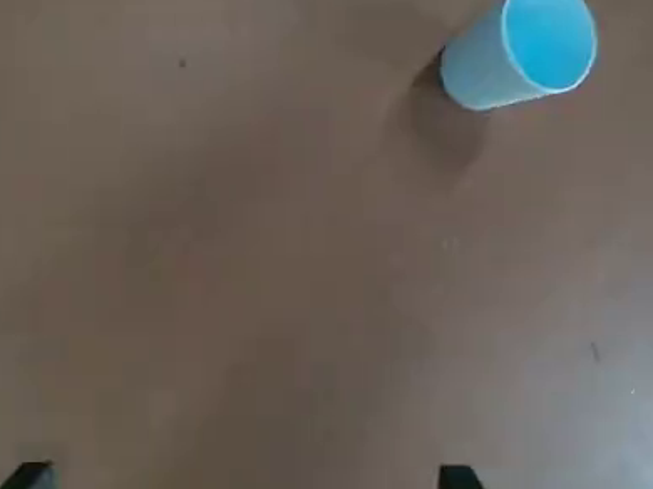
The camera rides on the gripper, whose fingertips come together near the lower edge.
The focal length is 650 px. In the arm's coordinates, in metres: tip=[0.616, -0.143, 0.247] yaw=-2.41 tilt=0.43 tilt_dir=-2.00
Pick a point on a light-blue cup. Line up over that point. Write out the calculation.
Light-blue cup: pixel (529, 49)
Going straight down, the gripper lands at: (117, 363)
Offset right in the image: about 0.276 m
Offset up in the image: about 0.213 m
Image right, in the arm's axes = (cos(yaw), sin(yaw)) = (cos(-2.41), sin(-2.41)) = (-0.744, -0.668)
Image up, in the arm's axes = (-sin(yaw), cos(yaw)) = (0.668, -0.744)
Move = offset right * image right + offset up * image up = 0.276 * (-0.744, -0.668) + 0.213 * (0.668, -0.744) = (-0.063, -0.343) m
Goal = tip + move = (0.616, -0.143) + (-0.063, -0.343) = (0.553, -0.486) m
Distance to move = sqrt((-0.063)^2 + (-0.343)^2) = 0.349 m
Lined up before moving (within 0.02 m)? 0.349 >= 0.02, so no
